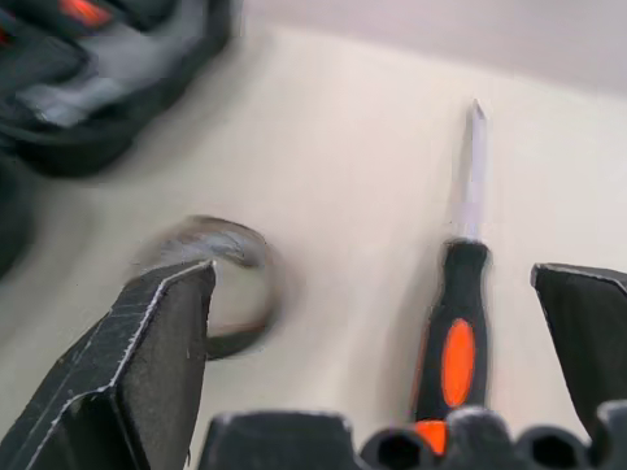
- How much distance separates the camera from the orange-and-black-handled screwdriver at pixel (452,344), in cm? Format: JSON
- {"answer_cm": 16.7}
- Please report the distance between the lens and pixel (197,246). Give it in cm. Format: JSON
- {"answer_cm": 19.7}
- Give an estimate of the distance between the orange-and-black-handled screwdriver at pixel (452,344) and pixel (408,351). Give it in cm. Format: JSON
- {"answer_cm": 2.4}
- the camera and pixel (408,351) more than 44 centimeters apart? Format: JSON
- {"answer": false}
